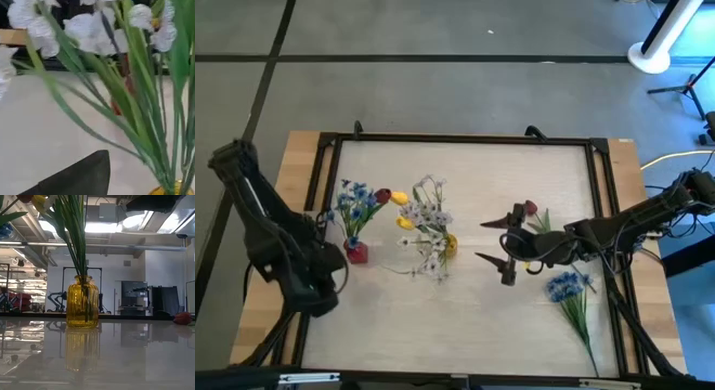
In this image, the depth of the point at (48, 192) is roughly 7.3 centimeters.
In this image, the depth of the point at (143, 77) is roughly 18.8 centimeters.
Between the point at (20, 128) and the point at (159, 121), the one that lies farther from the camera is the point at (20, 128).
The distance between the lens and the point at (59, 129) is 47.1 centimeters.
In this image, the depth of the point at (165, 178) is roughly 22.6 centimeters.
Going straight from the point at (159, 121) to the point at (143, 77) covers 3.6 centimeters.
From the lens, the point at (97, 149) is about 43.4 centimeters away.
The actual distance between the point at (165, 178) and the point at (97, 149) is close to 21.6 centimeters.
